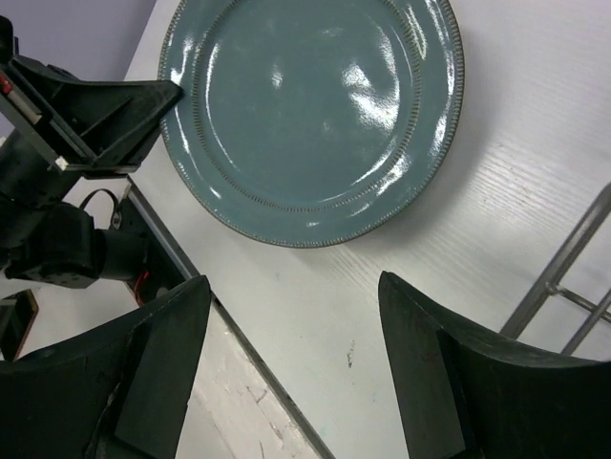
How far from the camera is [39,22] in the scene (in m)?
0.53

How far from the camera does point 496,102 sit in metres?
0.26

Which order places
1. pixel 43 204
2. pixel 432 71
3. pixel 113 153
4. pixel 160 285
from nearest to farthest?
1. pixel 432 71
2. pixel 113 153
3. pixel 43 204
4. pixel 160 285

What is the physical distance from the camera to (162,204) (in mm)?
499

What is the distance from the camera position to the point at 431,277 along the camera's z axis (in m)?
0.28

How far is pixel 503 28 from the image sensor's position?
10.34 inches

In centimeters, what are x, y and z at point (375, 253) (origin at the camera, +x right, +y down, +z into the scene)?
(5.5, 1.8, 30.5)

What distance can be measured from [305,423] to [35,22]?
0.63 m

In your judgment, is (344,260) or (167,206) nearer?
(344,260)

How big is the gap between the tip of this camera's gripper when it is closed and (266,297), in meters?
0.23

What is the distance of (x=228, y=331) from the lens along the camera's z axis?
39.7 centimetres

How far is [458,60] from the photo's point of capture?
0.23 metres

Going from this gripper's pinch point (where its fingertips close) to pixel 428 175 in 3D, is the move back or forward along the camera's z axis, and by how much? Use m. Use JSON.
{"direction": "forward", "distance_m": 0.095}

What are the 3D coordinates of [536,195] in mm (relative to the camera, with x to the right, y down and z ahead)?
(147, -24, 240)

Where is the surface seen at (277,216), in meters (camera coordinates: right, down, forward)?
(-0.022, -0.012, 0.281)

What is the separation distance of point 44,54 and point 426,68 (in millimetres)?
578

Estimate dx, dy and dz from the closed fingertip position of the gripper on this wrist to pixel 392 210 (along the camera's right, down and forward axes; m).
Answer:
(0.062, -0.033, 0.103)

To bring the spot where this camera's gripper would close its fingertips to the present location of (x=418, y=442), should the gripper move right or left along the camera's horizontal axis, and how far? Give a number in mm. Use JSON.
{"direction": "right", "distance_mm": 35}

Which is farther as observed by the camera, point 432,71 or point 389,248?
point 389,248

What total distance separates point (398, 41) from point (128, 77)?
20.22 inches

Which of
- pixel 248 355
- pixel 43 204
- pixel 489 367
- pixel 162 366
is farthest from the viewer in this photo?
pixel 248 355

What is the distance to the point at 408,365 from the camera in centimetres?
10.8

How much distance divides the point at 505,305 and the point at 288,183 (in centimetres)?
17.0

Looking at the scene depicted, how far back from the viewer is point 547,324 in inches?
9.01

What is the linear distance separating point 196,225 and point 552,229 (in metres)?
0.36

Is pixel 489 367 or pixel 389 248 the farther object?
pixel 389 248

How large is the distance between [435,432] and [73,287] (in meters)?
0.46
